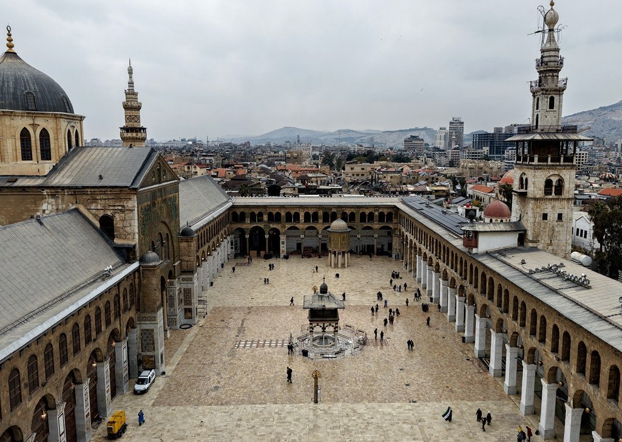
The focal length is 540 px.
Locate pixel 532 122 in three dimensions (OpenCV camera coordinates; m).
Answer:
(18.12, -8.06, 43.56)

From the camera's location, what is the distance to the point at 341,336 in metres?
46.3

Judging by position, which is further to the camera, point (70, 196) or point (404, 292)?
point (404, 292)

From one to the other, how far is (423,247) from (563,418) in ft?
104

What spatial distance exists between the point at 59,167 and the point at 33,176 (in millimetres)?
1826

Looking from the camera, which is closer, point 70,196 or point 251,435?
point 251,435

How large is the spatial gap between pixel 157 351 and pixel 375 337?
58.8 feet

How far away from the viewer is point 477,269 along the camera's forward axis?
4076 centimetres

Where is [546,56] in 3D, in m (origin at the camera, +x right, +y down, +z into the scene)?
(18.59, -13.00, 42.08)

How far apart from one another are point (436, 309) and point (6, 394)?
134 feet

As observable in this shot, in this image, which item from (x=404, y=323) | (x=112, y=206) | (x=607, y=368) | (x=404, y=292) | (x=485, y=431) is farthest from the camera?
(x=404, y=292)

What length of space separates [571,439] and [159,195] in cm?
3172

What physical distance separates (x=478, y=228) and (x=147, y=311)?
25.2 metres

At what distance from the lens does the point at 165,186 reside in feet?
141

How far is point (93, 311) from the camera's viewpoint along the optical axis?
30.0 meters

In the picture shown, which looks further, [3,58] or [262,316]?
[262,316]

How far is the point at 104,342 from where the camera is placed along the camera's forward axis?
31.9 meters

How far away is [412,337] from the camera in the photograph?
1814 inches

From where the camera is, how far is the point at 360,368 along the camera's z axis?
39.6 m

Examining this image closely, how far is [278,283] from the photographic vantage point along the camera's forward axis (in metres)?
66.3

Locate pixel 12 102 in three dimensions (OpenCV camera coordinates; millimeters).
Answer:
(-20977, -8331, 38851)

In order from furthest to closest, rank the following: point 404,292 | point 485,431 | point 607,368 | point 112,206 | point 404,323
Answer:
point 404,292, point 404,323, point 112,206, point 485,431, point 607,368

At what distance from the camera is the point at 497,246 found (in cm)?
4224
